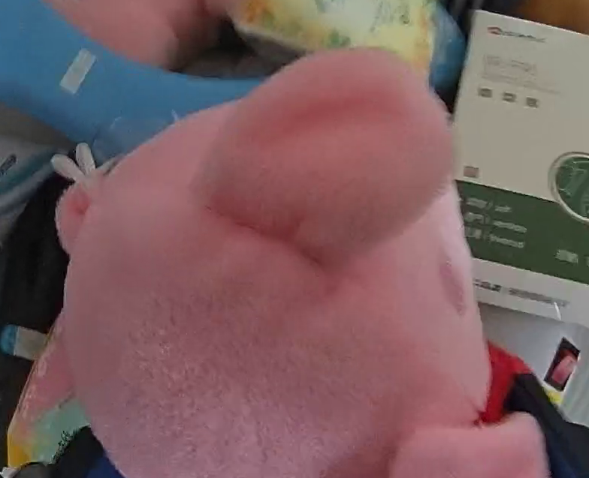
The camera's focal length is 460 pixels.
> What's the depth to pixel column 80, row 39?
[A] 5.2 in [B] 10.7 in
[A]
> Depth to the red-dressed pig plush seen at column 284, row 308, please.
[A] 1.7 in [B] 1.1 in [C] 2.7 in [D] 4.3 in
[C]
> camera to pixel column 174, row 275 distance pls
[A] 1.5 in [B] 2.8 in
[B]
